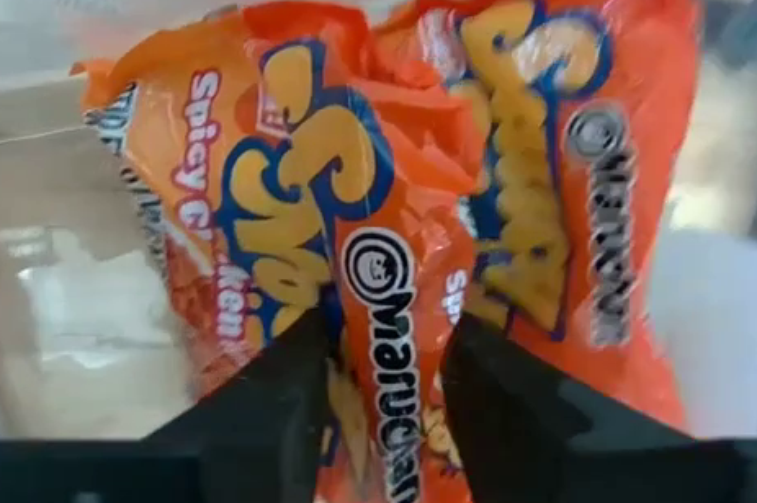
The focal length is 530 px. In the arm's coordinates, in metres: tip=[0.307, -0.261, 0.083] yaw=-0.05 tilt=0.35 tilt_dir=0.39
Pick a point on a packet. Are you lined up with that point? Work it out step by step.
Packet: at (300, 149)
Where the gripper would land: (388, 326)
Offset right in the picture ≈ -0.019 m
Offset up in the picture ≈ 0.036 m
Picture right, in the arm's axes = (cos(yaw), sin(yaw)) = (cos(-0.05), sin(-0.05)) = (0.999, -0.050)
Picture up, in the arm's axes = (-sin(yaw), cos(yaw)) = (0.050, 0.999)
Move = offset right × picture right + offset up × picture up = -0.019 × (0.999, -0.050) + 0.036 × (0.050, 0.999) = (-0.017, 0.037) m
New position = tip + move = (0.307, -0.261) + (-0.017, 0.037) = (0.290, -0.224) m
Length of the move = √((-0.017)² + 0.037²) = 0.041 m
Lined up (within 0.02 m)? 0.041 ≥ 0.02, so no
